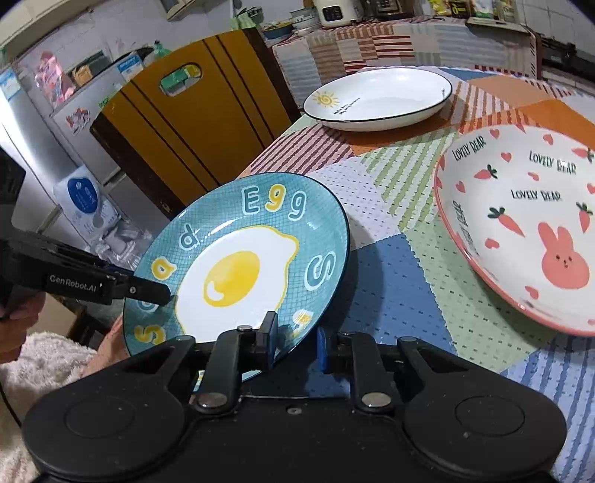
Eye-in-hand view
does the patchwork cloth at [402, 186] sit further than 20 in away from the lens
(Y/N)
N.
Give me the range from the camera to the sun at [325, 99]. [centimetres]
36.8
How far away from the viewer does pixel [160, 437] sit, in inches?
1.6
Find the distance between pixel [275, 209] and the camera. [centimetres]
24.8
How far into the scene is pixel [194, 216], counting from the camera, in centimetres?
26.9
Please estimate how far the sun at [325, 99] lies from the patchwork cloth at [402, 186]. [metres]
0.231
